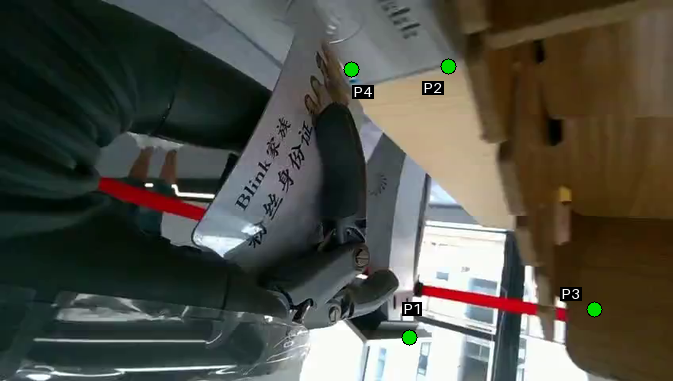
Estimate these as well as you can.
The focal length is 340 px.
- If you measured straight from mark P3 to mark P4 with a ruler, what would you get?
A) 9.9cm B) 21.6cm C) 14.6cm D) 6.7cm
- C)
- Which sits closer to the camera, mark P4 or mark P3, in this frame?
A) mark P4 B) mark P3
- B)
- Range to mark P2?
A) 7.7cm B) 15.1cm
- B)
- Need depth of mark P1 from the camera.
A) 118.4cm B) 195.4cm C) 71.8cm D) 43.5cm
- A)
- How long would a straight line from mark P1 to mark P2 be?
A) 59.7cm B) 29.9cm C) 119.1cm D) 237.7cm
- C)
